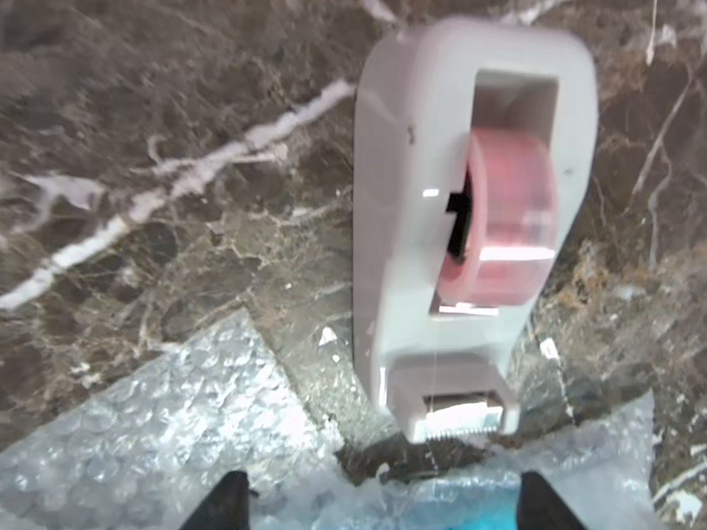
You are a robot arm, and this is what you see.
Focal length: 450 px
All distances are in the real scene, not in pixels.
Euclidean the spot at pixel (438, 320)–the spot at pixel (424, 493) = 78 millimeters
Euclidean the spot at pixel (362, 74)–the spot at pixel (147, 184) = 74 millimeters
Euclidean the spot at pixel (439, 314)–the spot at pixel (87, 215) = 111 millimeters
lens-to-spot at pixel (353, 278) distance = 162 millimeters
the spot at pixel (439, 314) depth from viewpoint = 138 millimeters
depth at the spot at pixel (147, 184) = 144 millimeters
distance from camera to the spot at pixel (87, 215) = 144 millimeters
